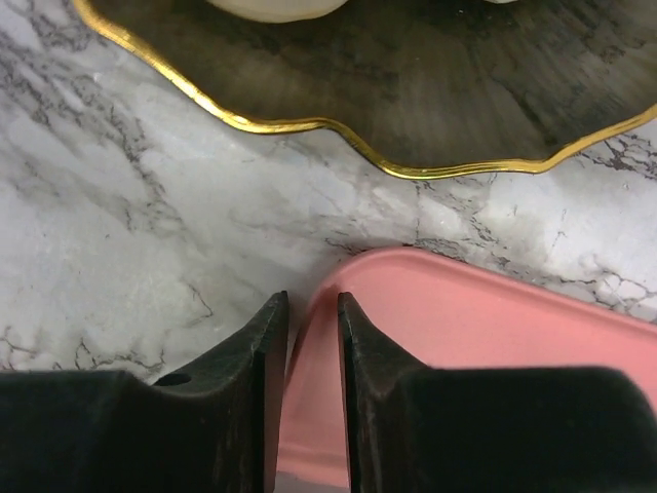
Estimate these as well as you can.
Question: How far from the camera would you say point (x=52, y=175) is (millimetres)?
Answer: 135 mm or so.

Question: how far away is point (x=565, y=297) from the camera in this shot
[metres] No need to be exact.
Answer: 0.17 m from the camera.

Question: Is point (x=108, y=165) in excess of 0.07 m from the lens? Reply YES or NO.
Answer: YES

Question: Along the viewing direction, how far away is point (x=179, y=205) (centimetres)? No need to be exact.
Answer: Point (x=179, y=205) sits about 14 cm away.

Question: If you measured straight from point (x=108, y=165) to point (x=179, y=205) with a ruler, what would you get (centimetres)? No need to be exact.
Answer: Estimated: 3 cm.

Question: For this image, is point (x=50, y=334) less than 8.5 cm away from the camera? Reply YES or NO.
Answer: NO

